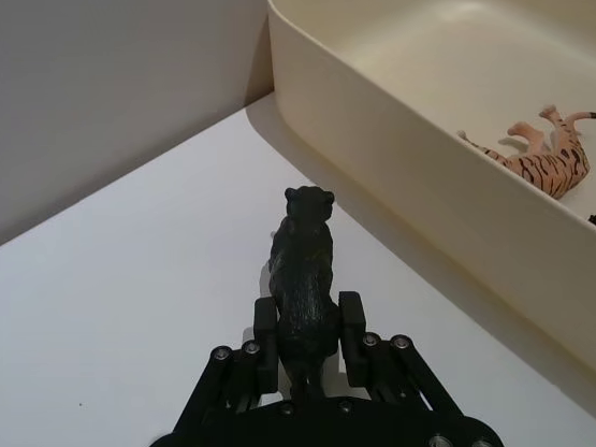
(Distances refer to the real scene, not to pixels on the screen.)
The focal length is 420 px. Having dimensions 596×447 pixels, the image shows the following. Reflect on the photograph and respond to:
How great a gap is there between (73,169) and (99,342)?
3.56 inches

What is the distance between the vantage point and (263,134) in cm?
26.9

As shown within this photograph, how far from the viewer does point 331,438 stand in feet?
0.34

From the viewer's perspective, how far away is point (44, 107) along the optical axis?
0.18 meters

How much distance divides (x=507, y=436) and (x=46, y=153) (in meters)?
0.24

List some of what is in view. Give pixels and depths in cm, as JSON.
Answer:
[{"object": "black panther toy", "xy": [304, 268], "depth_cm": 16.4}]

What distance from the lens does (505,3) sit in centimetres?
34.2

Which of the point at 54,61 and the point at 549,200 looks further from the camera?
the point at 54,61

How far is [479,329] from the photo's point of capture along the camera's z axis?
201 mm

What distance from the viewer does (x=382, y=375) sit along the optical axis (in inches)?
5.58

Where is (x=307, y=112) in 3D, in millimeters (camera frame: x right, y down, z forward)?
(5, -61, 231)

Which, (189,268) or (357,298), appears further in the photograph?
(189,268)

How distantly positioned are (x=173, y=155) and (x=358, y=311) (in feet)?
0.50

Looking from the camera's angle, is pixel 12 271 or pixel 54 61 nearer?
pixel 54 61

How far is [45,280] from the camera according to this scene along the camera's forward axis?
0.650 feet

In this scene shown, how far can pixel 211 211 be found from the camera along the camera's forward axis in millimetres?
230

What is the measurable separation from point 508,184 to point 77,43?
0.18 metres

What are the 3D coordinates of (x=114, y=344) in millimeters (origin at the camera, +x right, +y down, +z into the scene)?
(-81, 53, 184)
